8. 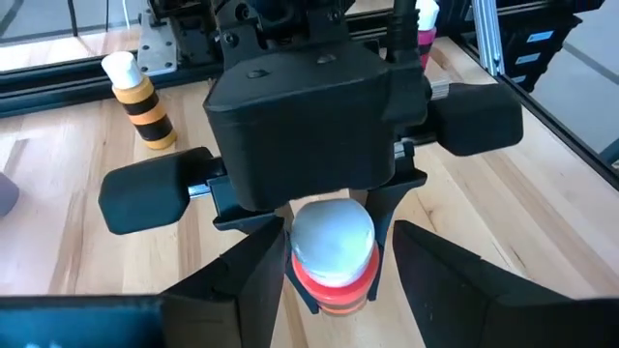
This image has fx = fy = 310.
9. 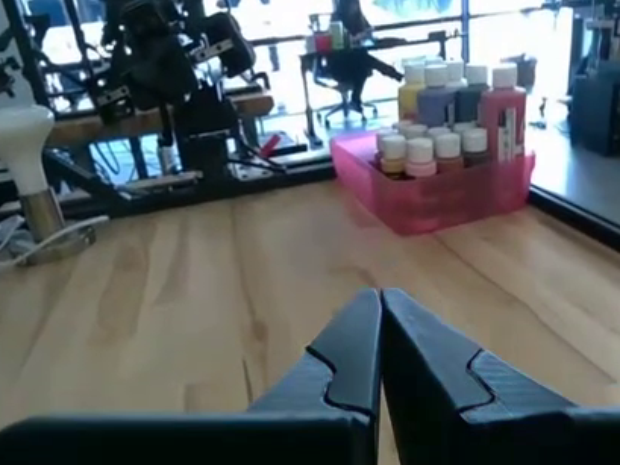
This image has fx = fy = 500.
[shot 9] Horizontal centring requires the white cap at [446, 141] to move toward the left.
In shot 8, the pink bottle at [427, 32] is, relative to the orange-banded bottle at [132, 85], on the right.
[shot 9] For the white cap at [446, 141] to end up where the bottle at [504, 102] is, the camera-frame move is 0.064 m right, 0.044 m up and 0.002 m forward.
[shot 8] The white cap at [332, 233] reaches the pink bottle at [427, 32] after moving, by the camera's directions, 0.118 m right, 0.174 m up and 0.238 m forward.
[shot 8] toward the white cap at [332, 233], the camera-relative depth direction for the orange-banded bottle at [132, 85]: closer
